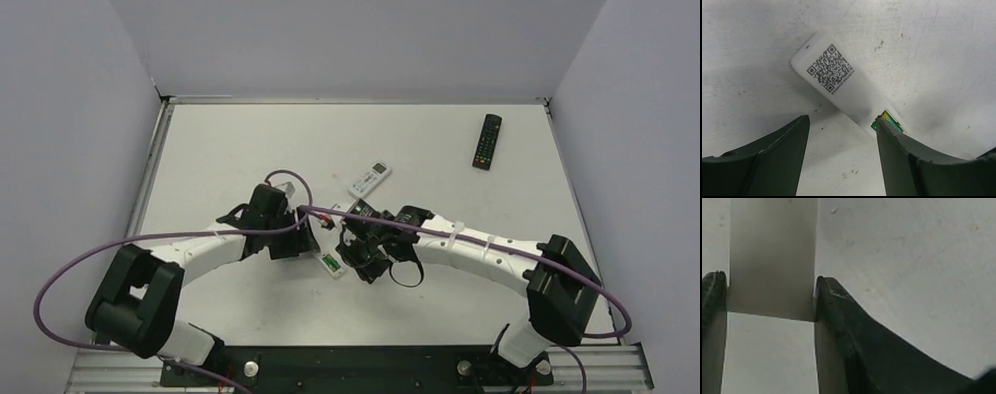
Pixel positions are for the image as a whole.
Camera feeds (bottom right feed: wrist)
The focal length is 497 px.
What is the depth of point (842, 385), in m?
0.08
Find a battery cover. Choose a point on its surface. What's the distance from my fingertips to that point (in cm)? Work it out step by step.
Where the fingertips would meet: pixel (770, 285), depth ≈ 14.9 cm
Battery cover: pixel (779, 199), depth ≈ 13.0 cm
Ahead = object depth − fingertip depth = 13.0 − 14.9 = -1.9 cm
Right of the fingertips ≈ 0.3 cm
Down from the fingertips ≈ -2.5 cm
Straight-line distance = √(ahead² + right² + down²) = √((-1.9)² + 0.3² + (-2.5)²) = 3.2 cm
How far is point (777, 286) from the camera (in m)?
0.14
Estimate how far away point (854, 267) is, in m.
0.23
